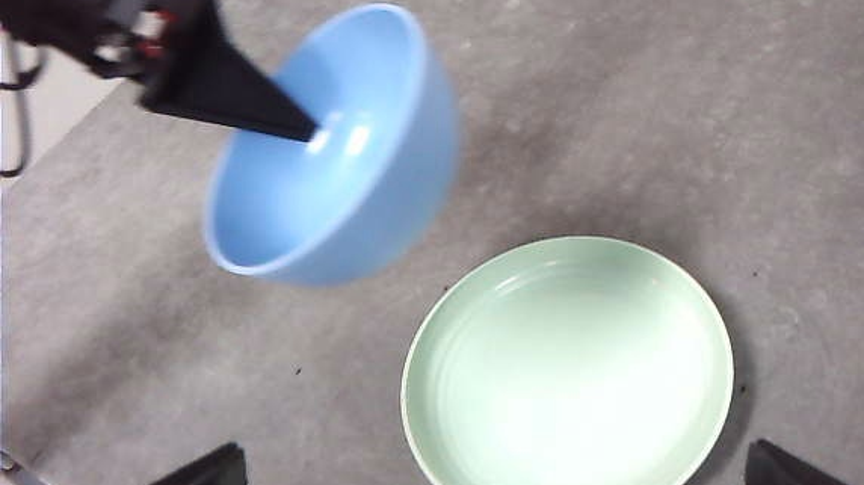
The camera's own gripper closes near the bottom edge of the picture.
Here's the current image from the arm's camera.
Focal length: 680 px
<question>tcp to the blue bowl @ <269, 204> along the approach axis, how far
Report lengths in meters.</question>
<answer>0.277 meters</answer>
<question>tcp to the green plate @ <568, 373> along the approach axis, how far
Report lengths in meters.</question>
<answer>0.276 meters</answer>
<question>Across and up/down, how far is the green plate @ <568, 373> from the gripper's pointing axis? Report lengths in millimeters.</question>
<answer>right 45 millimeters and down 125 millimeters</answer>
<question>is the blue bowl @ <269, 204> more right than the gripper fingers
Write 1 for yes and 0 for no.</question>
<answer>0</answer>
